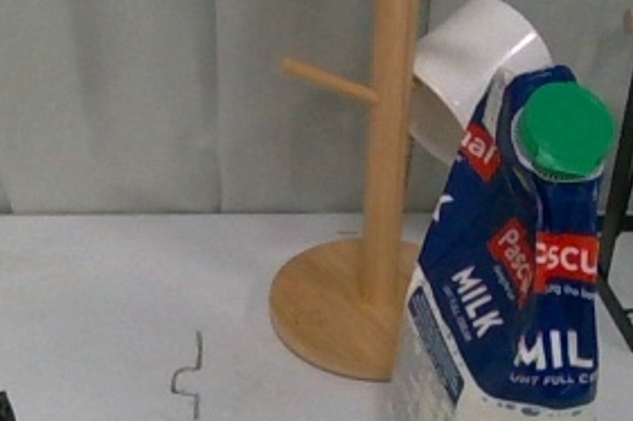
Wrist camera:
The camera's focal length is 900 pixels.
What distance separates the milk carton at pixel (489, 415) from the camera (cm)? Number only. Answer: 31.0
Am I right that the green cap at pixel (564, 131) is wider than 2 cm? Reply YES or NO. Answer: YES
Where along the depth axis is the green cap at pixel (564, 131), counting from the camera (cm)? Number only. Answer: 27.7
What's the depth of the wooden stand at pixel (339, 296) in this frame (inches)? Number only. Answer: 20.3
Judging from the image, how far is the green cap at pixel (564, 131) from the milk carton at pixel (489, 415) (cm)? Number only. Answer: 10.2
